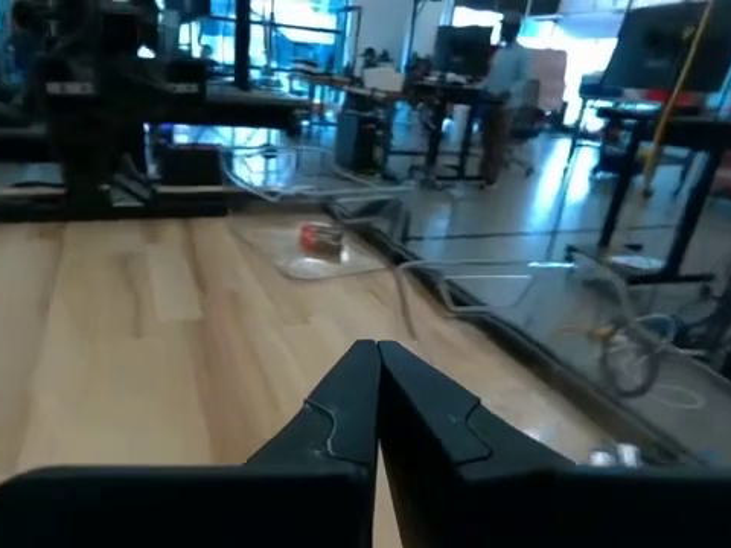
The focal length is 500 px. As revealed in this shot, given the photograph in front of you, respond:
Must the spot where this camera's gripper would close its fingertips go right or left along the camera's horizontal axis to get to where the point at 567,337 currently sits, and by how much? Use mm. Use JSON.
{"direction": "right", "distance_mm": 154}

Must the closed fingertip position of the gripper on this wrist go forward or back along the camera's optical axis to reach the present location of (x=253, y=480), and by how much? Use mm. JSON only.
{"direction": "back", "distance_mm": 75}

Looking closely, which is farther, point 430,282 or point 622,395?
point 430,282

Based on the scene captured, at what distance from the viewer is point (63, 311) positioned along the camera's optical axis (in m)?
0.43

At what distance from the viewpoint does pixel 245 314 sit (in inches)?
18.41

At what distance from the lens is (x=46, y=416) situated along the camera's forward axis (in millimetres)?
305

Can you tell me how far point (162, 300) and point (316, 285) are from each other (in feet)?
0.54

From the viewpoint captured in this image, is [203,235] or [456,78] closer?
[203,235]

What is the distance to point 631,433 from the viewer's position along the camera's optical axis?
14.37 inches

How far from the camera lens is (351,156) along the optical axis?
15.980 ft

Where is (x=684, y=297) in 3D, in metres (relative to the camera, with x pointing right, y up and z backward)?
(1.790, -0.134, -2.938)

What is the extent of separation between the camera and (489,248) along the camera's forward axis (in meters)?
3.41

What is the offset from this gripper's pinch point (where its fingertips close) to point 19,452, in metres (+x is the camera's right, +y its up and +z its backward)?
(-0.207, -0.087, -0.166)

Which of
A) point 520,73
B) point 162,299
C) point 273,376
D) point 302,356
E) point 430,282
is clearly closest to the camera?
point 273,376

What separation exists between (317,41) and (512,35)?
1817 millimetres

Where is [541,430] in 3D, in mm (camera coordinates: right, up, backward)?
(126, -113, -368)

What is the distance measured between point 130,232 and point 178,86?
19.9 centimetres

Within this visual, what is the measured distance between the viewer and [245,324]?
1.474 feet

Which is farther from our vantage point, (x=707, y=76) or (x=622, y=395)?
(x=707, y=76)

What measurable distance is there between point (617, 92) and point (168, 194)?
293.6 centimetres

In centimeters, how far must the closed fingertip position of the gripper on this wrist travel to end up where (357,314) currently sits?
38.9

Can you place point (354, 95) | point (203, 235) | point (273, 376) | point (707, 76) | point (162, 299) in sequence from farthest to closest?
point (354, 95) → point (707, 76) → point (203, 235) → point (162, 299) → point (273, 376)

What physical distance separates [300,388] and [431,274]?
0.25m

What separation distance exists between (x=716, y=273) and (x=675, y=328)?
2.810ft

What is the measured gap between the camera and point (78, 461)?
0.907 ft

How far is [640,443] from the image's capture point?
361 millimetres

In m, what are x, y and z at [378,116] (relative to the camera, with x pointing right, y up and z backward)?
(0.115, 1.563, -4.955)
